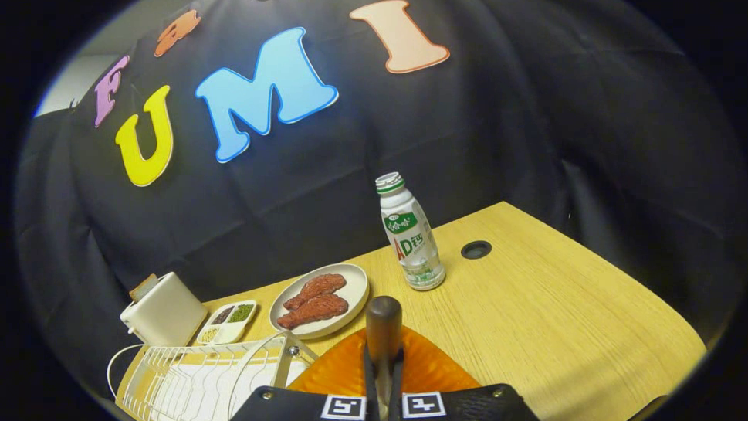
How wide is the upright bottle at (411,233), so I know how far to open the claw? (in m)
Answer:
approximately 0.058 m
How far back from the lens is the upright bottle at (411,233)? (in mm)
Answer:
approximately 324 mm
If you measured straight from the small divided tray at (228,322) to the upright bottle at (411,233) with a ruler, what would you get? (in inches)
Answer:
approximately 17.7 in
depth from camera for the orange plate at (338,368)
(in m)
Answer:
approximately 0.093 m
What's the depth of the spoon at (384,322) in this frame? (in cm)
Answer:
approximately 9.2 cm
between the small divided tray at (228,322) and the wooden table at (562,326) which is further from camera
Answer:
the small divided tray
